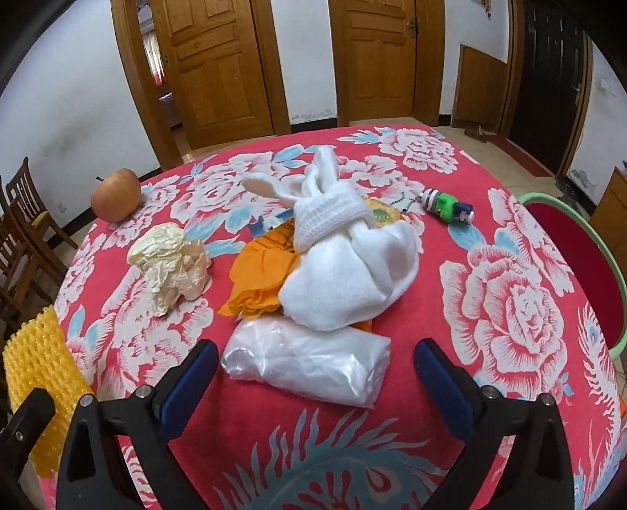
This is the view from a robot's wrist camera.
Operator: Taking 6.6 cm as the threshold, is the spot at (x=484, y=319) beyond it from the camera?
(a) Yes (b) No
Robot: a
